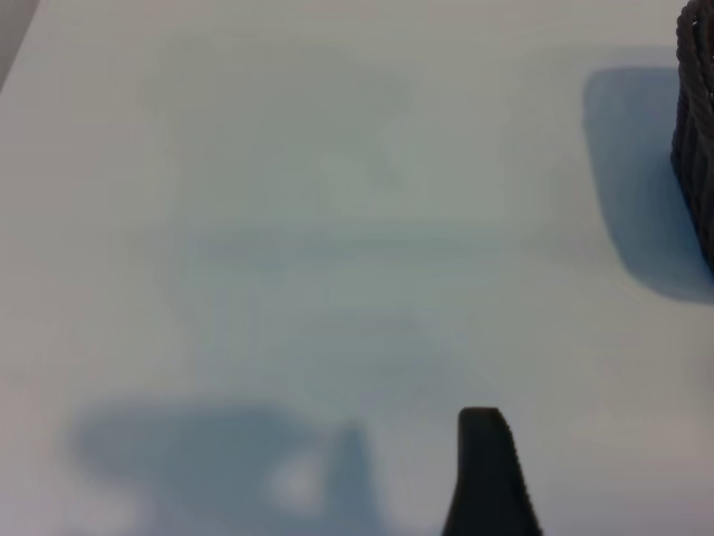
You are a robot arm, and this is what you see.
Using depth, how far is the spot at pixel <614, 384> from the spot at pixel <59, 365>?

265 millimeters

Determine the distance from the spot at pixel <290, 252> to the spot at pixel <463, 342>.

103 millimeters

For the spot at pixel <127, 47> and the spot at pixel <59, 365>, whose distance to the camera is larger?

The spot at pixel <127, 47>

Can you measure the spot at pixel <127, 47> to the spot at pixel <438, 279>?

266 millimeters

So how far away from us is the spot at pixel <290, 252> in this picture?

312 millimeters

